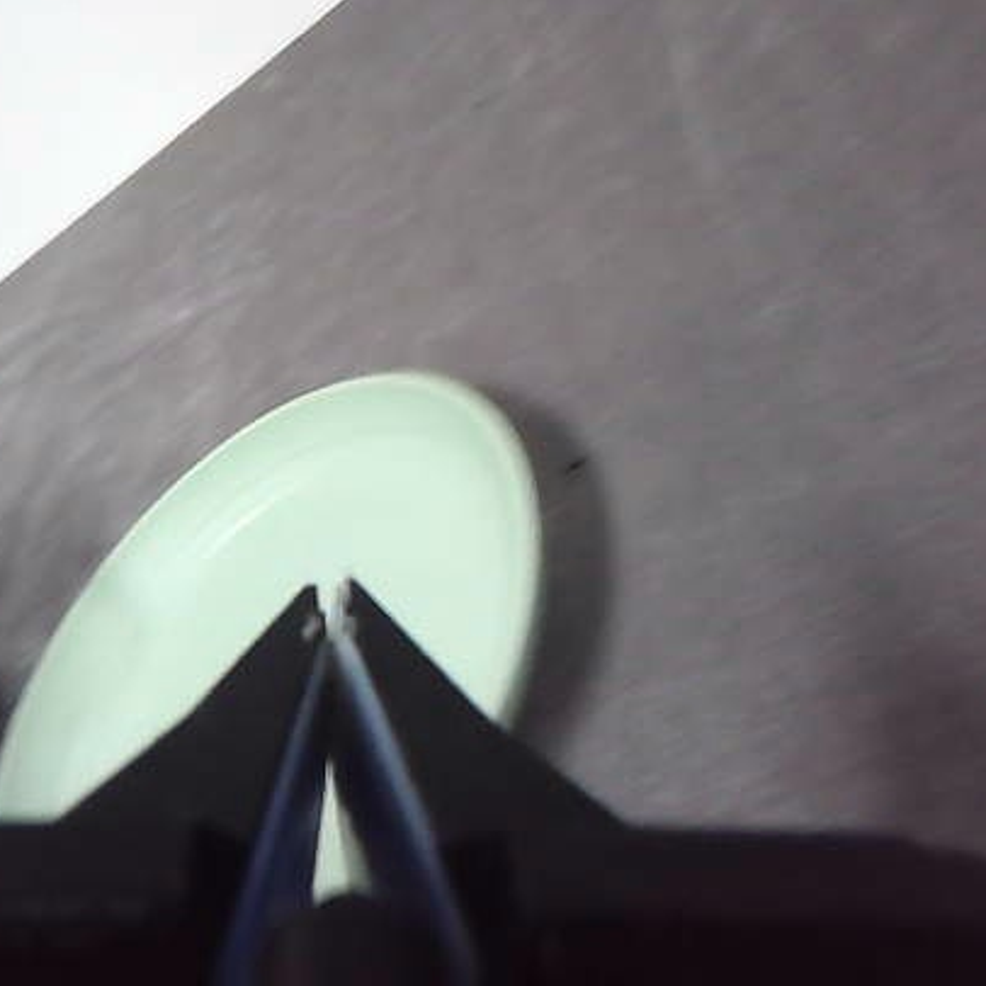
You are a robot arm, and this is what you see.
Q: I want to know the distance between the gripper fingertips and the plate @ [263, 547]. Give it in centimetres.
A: 23.9 cm
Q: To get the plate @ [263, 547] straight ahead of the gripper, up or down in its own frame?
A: down
